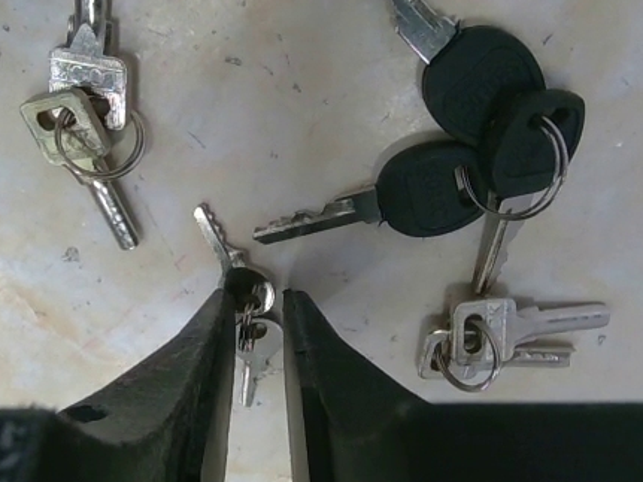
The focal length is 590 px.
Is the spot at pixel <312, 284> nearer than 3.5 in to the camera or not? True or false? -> false
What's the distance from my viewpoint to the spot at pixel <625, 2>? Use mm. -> Approximately 119 mm.
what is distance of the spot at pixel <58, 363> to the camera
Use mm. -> Roughly 160 mm.
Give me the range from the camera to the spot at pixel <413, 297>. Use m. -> Roughly 0.152 m from the viewpoint.
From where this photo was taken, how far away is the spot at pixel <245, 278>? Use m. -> 0.146 m, roughly.
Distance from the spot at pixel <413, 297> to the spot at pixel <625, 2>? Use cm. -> It's about 7.9 cm.
